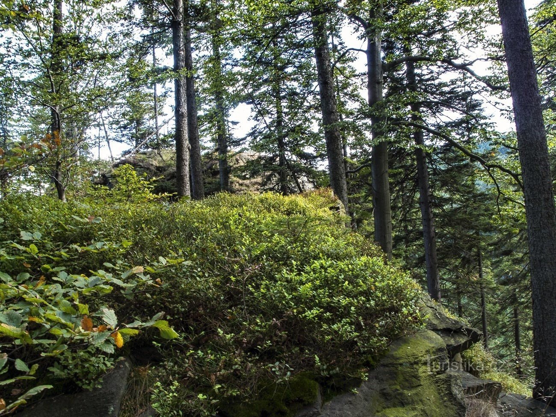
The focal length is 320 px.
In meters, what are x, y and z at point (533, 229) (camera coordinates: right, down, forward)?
(4.93, 0.40, 6.10)

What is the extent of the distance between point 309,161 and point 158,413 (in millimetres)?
12889

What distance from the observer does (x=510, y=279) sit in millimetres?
15938

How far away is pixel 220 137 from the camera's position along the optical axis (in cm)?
1580

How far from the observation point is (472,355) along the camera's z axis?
17.4ft

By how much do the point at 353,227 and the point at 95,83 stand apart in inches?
331

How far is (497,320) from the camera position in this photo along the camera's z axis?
19.6 m

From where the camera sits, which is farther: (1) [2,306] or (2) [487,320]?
(2) [487,320]

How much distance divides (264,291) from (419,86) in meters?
12.2

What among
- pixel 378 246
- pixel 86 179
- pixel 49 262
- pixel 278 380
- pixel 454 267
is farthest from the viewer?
pixel 454 267

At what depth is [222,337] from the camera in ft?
9.83

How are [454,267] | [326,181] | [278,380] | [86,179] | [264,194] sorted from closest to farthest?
[278,380] → [264,194] → [86,179] → [326,181] → [454,267]

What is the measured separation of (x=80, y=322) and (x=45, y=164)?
16.1ft

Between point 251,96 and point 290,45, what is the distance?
195 cm

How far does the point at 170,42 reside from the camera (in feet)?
48.0

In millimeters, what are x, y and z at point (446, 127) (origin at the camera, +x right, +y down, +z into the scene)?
(5954, -2875, 11211)

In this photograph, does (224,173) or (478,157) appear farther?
(224,173)

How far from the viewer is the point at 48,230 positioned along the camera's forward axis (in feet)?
12.8

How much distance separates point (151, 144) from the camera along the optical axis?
24891 mm

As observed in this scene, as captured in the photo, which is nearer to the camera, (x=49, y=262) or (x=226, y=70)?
(x=49, y=262)

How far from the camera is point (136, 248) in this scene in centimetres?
395

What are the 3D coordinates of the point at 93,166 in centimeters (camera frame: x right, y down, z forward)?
(-786, -181, 1352)

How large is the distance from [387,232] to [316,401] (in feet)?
17.6
